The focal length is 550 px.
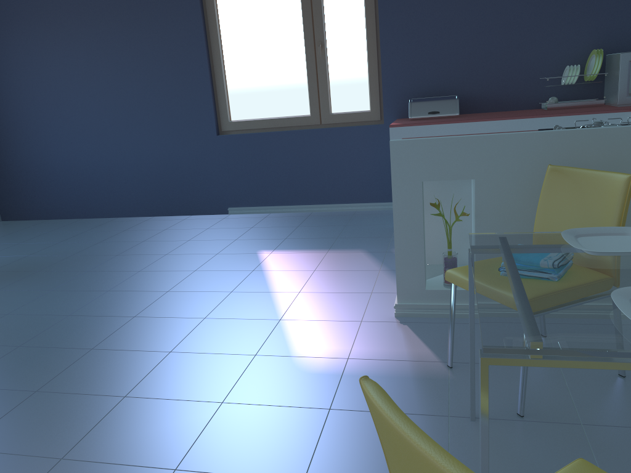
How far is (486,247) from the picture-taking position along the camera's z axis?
146 cm

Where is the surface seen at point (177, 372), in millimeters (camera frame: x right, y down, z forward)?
(-549, 540, 2170)

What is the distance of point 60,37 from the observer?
16.1 ft

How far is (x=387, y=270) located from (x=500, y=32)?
218 centimetres

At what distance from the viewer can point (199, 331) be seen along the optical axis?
100.0 inches

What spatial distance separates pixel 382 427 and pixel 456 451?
109cm

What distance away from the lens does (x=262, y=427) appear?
177 centimetres

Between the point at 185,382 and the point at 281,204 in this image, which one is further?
the point at 281,204

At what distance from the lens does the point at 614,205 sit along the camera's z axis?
1738 mm

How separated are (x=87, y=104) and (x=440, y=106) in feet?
10.4

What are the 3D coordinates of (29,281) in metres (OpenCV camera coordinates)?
(-1.84, 0.29, 3.52)

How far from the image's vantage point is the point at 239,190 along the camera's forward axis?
4.91 meters

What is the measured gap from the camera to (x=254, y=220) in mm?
4680

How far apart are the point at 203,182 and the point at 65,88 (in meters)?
1.56

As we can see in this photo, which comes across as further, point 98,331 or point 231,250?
point 231,250

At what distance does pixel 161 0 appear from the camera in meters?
4.60

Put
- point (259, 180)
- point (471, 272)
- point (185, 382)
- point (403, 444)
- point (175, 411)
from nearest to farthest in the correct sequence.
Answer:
1. point (403, 444)
2. point (471, 272)
3. point (175, 411)
4. point (185, 382)
5. point (259, 180)

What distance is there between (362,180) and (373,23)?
49.1 inches

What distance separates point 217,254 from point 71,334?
4.25 ft

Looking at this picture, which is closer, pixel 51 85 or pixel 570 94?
pixel 570 94

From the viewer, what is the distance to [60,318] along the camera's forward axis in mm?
2836

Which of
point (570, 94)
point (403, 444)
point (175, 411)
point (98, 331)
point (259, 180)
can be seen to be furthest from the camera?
point (259, 180)

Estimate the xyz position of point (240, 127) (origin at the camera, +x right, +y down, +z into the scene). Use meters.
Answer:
(-0.66, -0.96, 4.79)
